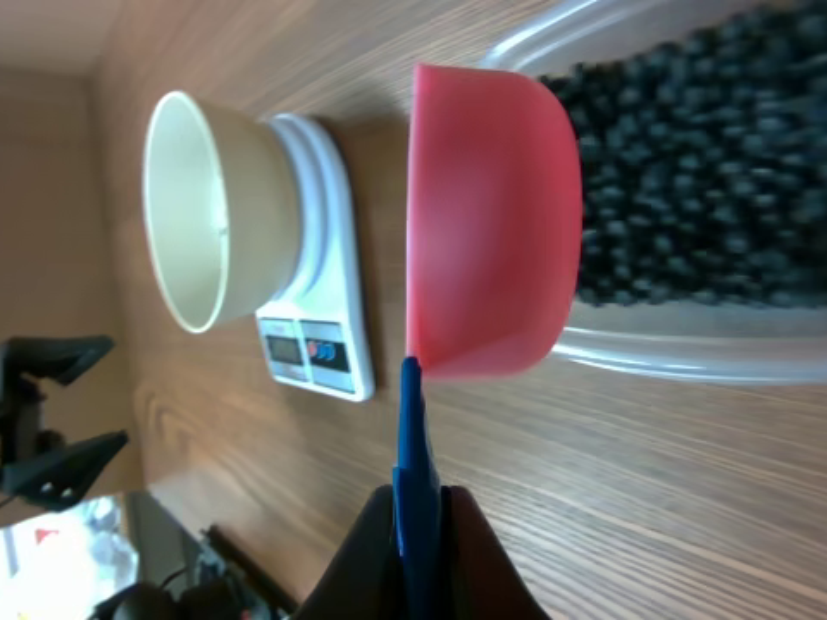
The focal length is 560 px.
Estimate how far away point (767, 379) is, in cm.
14.7
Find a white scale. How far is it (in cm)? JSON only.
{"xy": [310, 319], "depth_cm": 43.6}
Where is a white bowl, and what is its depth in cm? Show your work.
Location: (217, 166)
Edge pixels: (203, 104), (239, 316)
Span in pixels = √((239 - 203)² + (316 - 104)²) = 215 px
True span ≈ 13.7 cm
Depth = focal length · true span / span in pixels = 560 · 13.7 / 215 = 35.7 cm
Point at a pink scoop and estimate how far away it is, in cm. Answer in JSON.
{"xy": [493, 161], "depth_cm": 11.8}
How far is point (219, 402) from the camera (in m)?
0.69
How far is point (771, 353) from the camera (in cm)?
14.8
